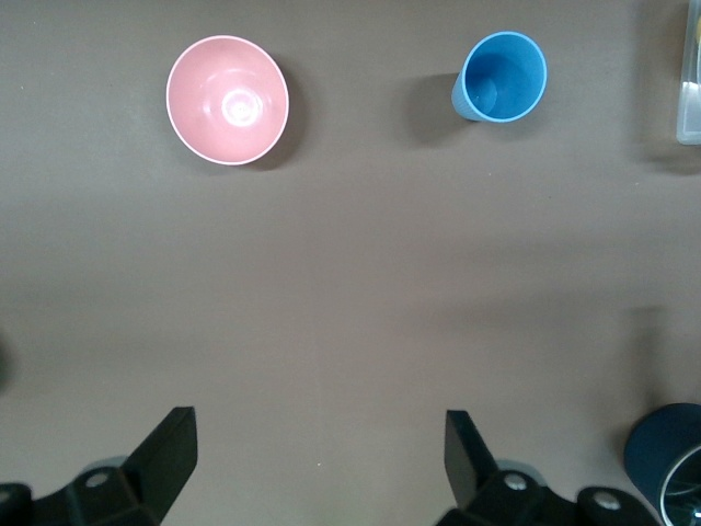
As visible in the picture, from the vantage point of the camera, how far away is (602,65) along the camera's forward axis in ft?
1.665

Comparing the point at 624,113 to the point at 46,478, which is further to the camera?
the point at 46,478

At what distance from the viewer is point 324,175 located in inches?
21.11

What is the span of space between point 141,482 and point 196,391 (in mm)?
530

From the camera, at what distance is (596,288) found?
1.865 ft

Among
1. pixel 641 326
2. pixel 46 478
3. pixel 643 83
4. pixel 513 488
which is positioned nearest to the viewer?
pixel 513 488

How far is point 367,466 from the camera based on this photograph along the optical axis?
0.628m

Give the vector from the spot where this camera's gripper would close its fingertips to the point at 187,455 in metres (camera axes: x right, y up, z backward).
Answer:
(-0.046, -0.005, 0.020)

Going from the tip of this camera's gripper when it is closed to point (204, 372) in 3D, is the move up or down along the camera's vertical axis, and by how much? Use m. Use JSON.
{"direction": "down", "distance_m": 0.091}

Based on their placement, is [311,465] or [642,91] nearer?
[642,91]

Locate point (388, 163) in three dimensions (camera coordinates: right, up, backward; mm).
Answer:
(44, 127, -533)

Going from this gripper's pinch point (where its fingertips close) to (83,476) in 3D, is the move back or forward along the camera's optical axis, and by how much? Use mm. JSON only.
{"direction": "back", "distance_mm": 60}

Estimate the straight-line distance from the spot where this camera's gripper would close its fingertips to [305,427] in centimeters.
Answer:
48.7

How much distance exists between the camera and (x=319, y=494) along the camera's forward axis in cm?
63.9

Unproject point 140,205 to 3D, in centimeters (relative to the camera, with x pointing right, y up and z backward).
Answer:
(-27.4, 7.7, -54.4)

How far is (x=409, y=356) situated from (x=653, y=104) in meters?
0.443

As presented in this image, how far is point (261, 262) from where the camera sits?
560 mm

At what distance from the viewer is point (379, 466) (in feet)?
2.061

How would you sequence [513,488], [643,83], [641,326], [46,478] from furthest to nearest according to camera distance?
1. [46,478]
2. [641,326]
3. [643,83]
4. [513,488]

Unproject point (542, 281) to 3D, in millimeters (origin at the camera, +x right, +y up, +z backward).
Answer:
(254, -22, -566)

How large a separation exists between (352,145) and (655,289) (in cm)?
45.1

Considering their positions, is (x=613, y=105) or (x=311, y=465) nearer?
(x=613, y=105)

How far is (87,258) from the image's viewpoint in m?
0.559

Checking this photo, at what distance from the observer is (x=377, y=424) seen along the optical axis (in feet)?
2.009

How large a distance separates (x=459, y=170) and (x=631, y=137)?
218 mm

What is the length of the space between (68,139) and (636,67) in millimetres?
706

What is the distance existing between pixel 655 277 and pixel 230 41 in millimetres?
609
